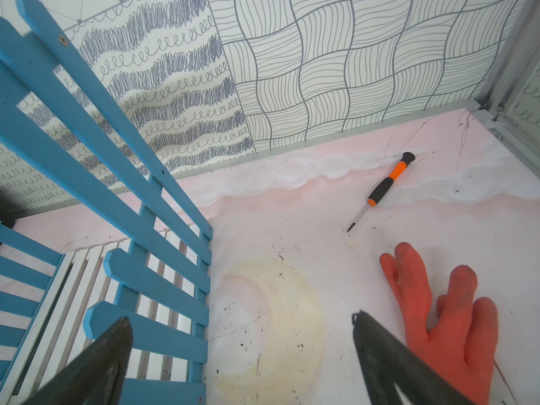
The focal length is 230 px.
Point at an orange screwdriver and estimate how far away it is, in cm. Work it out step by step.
Position in the image: (379, 191)
Endpoints: (346, 231), (411, 153)
Size in the image = sqrt((411 - 346)**2 + (231 - 153)**2) = 102 px
Actual size ~ 14.2 cm
Depth = focal length * actual size / size in the image = 230 * 14.2 / 102 = 32.0 cm
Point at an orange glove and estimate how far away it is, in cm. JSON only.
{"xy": [455, 348], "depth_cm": 18.3}
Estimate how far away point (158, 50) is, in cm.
32.4
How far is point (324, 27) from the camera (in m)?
0.303
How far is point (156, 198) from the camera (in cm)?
23.0
